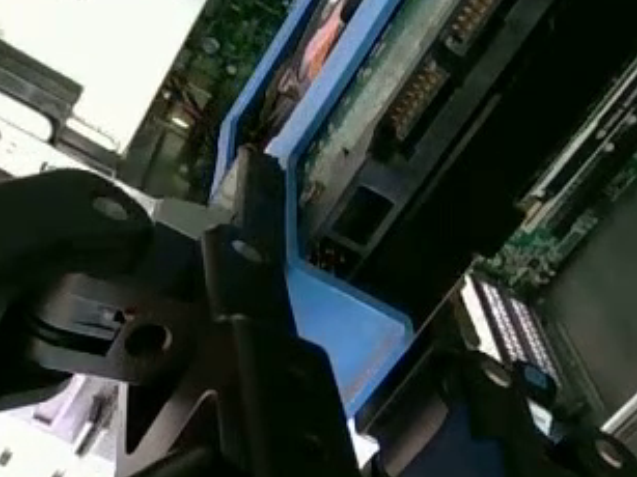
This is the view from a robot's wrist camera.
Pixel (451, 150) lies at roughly 13.3cm from the camera.
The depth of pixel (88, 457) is 57.3cm.
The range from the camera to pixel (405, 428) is 12.7cm.
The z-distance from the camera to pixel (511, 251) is 48.6cm.
